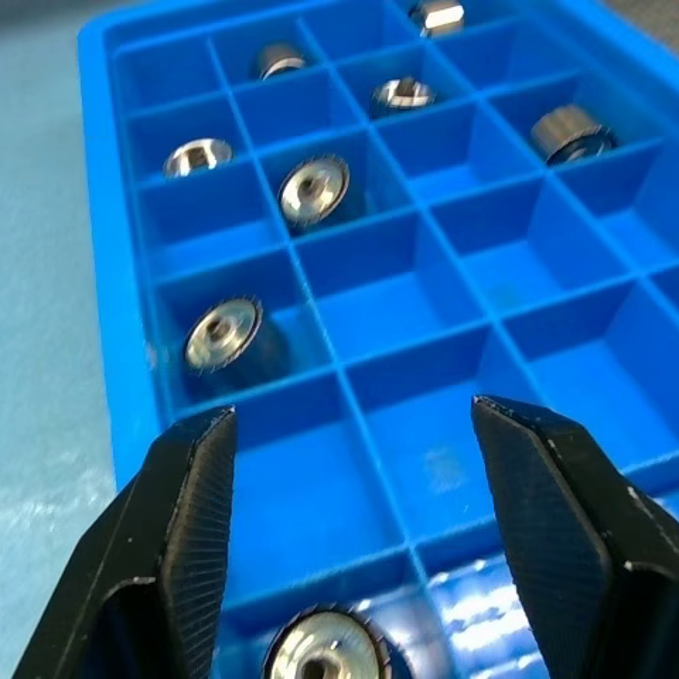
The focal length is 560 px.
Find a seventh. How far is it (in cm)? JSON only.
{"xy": [328, 654], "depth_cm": 13.8}
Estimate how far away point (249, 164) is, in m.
0.237
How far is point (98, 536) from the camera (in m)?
0.068
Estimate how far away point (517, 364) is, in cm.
17.3
